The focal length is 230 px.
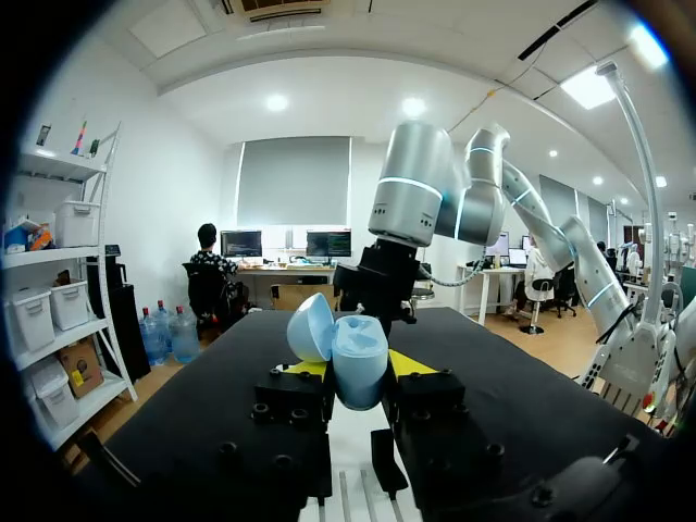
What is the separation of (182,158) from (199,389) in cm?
269.1

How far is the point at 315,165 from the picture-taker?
283.4cm

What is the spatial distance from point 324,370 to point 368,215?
9.533 feet

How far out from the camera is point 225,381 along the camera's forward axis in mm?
291

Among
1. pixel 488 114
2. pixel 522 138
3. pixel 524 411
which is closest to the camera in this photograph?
pixel 524 411

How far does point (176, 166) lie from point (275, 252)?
1699 mm

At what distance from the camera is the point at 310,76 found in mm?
1517

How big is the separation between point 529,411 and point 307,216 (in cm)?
294.3

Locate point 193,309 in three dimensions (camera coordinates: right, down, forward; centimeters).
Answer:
(-158.8, 41.9, 174.4)

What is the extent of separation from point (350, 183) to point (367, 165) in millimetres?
336

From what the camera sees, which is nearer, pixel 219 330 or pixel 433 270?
pixel 219 330

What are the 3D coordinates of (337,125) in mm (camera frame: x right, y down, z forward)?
(-270, -1771, 2505)

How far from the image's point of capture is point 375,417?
0.237 metres

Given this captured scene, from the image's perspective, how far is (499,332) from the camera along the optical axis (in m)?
2.139

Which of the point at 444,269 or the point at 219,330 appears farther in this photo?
the point at 444,269

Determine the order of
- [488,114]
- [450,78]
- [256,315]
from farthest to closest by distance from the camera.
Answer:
[488,114] → [450,78] → [256,315]

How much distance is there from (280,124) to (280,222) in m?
1.304

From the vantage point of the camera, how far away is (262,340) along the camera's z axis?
1.540 ft

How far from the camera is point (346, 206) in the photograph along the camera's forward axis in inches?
113.96

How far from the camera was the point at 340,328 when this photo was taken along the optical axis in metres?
0.105

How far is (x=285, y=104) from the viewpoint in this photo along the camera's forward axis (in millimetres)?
1949

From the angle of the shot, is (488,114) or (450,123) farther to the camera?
(450,123)

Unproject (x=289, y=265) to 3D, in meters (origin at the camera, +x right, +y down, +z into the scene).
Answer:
(-0.735, 0.003, 2.362)
